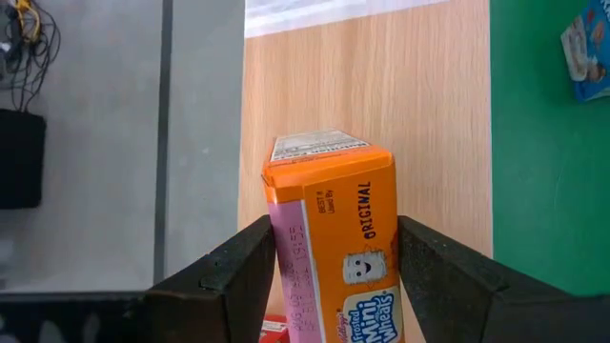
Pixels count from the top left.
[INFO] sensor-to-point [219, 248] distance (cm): 7.8
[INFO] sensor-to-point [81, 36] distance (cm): 185.5
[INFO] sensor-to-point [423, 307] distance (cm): 8.3
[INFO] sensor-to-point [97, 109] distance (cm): 173.5
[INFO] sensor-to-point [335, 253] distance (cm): 9.6
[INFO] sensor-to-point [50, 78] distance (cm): 194.5
